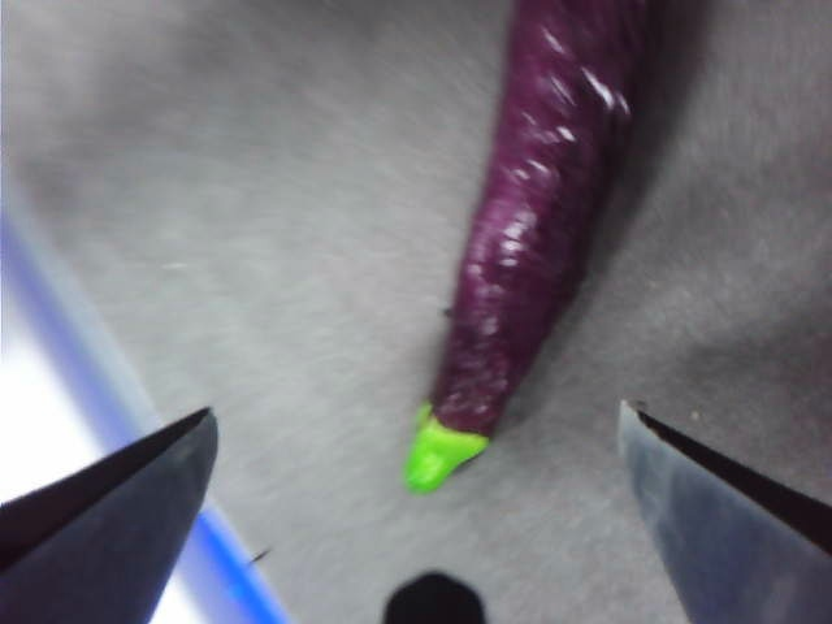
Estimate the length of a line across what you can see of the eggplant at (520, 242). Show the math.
True span ≈ 3.3 cm
Opposite edges: (469, 230), (584, 257)
Span in the image = √((584 − 469)² + (257 − 230)²) = 118 px
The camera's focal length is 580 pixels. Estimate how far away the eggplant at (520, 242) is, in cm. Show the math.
Depth = focal length × true span / span in the image = 580 × 3.3 / 118 = 16.2 cm
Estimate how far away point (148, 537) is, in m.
0.101
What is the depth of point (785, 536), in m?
0.084
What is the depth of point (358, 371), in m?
0.201
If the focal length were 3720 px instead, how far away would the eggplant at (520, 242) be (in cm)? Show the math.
Depth = focal length × true span / span in the image = 3720 × 3.3 / 118 = 104.0 cm
